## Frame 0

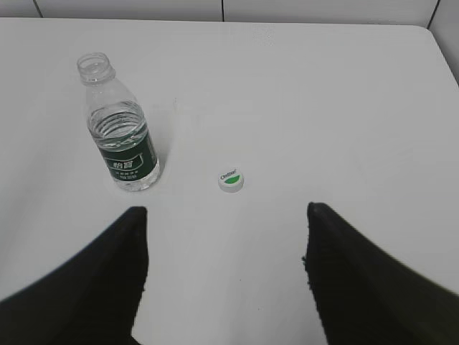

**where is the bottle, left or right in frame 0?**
left

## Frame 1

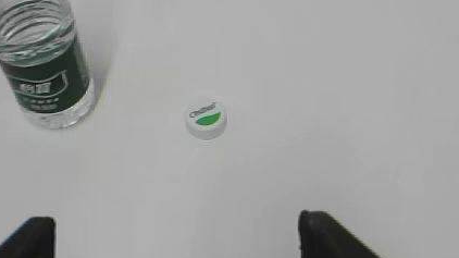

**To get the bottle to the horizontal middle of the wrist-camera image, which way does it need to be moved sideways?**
right

